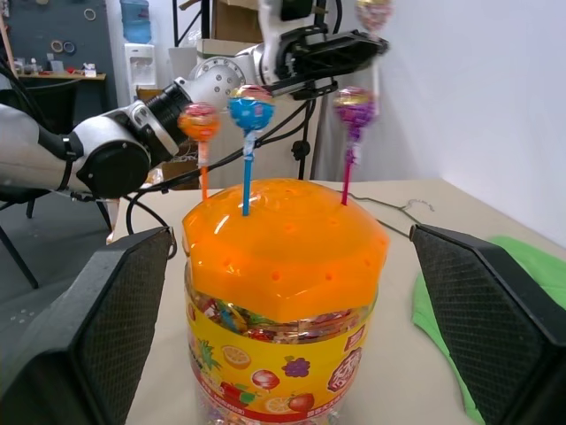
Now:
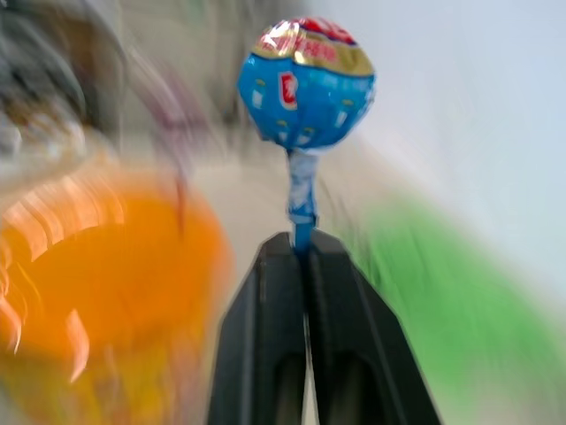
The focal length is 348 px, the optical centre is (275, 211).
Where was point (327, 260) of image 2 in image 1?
on the gripper
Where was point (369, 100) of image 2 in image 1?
moved
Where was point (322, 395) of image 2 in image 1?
on the gripper
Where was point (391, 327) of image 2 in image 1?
on the gripper
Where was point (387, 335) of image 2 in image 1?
on the gripper
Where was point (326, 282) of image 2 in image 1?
on the gripper
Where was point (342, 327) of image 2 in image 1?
on the gripper
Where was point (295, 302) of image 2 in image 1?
on the gripper
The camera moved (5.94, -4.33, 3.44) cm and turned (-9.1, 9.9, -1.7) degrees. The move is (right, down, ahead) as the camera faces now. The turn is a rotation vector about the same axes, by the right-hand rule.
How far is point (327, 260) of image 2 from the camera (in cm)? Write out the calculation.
Match in image 1: it moves with the camera, so can't triangulate
Depth ~ 7.6 cm
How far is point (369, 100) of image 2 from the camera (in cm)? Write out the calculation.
Match in image 1: it moved, so can't triangulate
Depth ~ 9.0 cm
